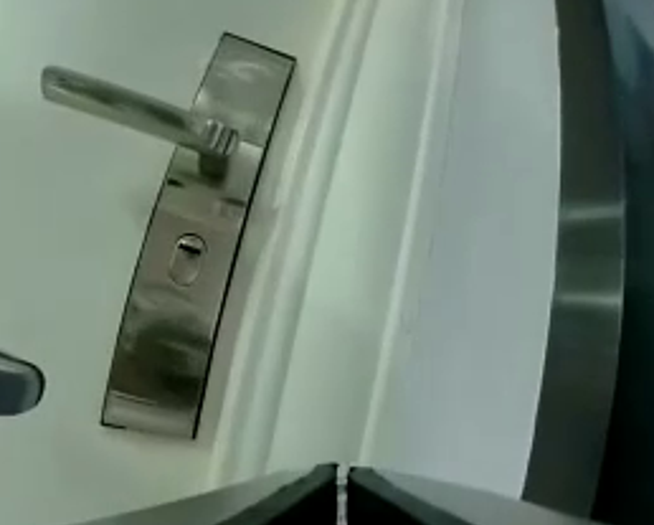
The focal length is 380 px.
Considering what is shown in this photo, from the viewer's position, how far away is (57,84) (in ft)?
0.654

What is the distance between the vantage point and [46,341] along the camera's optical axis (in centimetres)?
23.7

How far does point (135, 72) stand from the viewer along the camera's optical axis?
0.285 m

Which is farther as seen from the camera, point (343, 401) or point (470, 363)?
point (470, 363)

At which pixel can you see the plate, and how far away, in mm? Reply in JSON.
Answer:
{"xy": [178, 325], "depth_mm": 261}

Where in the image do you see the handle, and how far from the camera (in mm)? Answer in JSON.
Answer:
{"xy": [117, 102], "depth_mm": 210}

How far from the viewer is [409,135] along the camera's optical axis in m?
0.302

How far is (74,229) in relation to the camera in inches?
10.04

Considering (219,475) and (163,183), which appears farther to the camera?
(163,183)

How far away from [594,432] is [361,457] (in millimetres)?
219

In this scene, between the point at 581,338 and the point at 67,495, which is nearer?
the point at 67,495

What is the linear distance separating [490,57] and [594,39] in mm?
171

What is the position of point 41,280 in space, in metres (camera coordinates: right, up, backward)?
(-0.205, -0.010, -0.242)

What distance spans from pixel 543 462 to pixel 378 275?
0.251m

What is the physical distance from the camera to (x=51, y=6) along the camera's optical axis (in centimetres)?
26.4

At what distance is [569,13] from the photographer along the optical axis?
1.435ft

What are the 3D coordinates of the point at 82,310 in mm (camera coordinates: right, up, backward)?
(-176, -32, -249)

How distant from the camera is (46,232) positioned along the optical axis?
24.8 centimetres

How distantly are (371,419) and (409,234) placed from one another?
0.455ft
